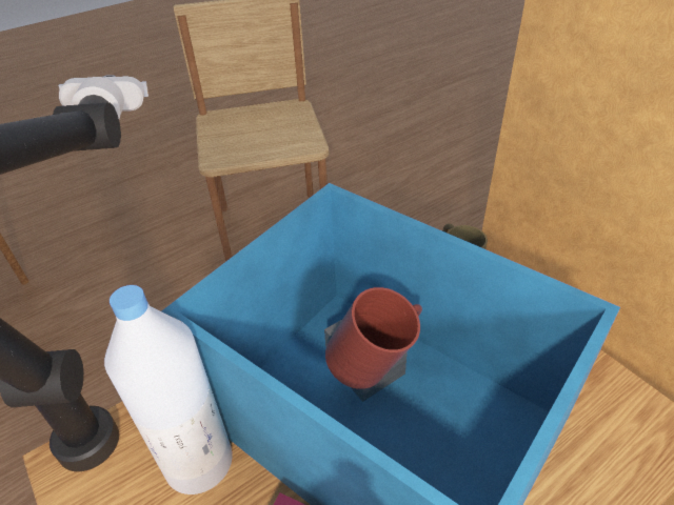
Weighing the bottle located at (166, 392) against the mug located at (381, 328) for camera distance, the nearer is the bottle.
From the lens, the point at (38, 427) is about 161.0 centimetres away.
As far as I can tell, the point at (84, 340) is 185.0 centimetres from the camera.
From the lens, the point at (348, 242) is about 80.2 centimetres away.
When the point at (517, 214) and the point at (145, 461) are compared by distance to the camera, the closer is the point at (145, 461).
